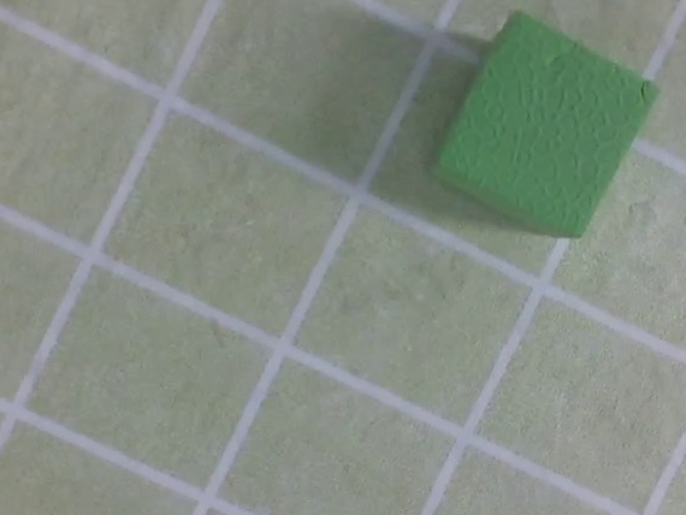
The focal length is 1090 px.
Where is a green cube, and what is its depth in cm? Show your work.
Position in the image: (553, 112)
Edges: (499, 210), (586, 48)
Size in the image = √((586 − 499)² + (210 − 48)²) = 184 px
Physical size ≈ 3.7 cm
Distance = focal length × physical size / size in the image = 1090 × 3.7 / 184 = 21.9 cm
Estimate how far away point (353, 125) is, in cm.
25.8
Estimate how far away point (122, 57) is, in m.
0.25
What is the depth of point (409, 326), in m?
0.26
